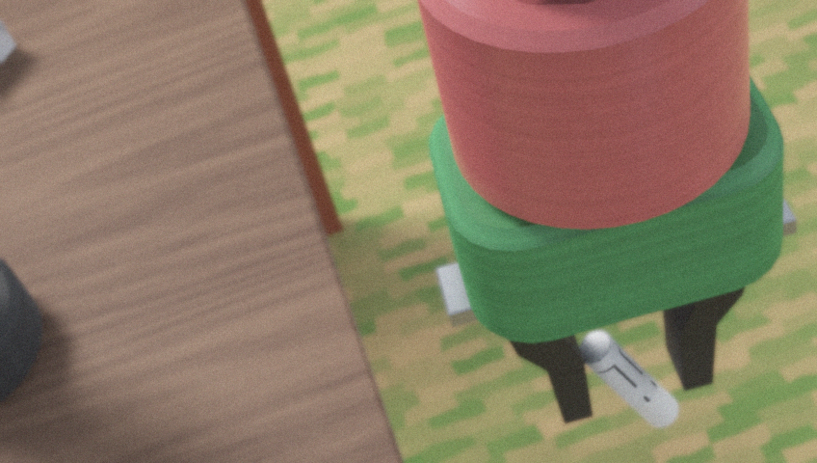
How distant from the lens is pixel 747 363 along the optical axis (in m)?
1.441

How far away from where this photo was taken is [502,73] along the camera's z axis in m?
0.269

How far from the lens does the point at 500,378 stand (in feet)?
4.851

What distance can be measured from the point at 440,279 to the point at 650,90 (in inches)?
4.05

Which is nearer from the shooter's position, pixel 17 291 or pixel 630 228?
pixel 630 228

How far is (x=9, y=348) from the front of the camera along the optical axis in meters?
0.616

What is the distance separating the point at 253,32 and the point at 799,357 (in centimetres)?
88.8

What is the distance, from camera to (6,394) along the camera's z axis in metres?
0.628

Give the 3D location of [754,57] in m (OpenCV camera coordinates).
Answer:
(0.433, -0.217, 1.676)

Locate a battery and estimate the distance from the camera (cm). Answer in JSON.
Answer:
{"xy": [628, 379], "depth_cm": 38.5}

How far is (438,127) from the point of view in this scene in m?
0.333

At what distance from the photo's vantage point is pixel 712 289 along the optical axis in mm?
326

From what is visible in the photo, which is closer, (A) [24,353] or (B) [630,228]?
(B) [630,228]

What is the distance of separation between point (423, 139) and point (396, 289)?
22.3 cm

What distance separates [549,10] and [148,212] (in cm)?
45.0

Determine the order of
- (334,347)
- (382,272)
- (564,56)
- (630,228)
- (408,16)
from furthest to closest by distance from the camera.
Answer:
1. (408,16)
2. (382,272)
3. (334,347)
4. (630,228)
5. (564,56)

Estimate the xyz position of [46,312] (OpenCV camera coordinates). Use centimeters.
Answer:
(-17.8, 4.0, 65.8)

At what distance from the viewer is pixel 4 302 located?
2.039 feet
